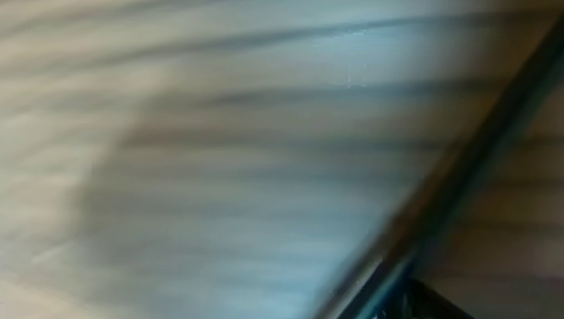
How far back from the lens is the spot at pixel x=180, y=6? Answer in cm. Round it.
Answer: 10
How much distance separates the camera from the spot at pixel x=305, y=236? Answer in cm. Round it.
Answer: 11
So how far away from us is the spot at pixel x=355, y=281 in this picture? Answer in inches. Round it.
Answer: 4
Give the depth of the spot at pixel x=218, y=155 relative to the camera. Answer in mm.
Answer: 107
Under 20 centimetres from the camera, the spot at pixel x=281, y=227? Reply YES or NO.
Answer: YES
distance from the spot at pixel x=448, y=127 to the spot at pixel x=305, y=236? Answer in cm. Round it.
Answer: 3
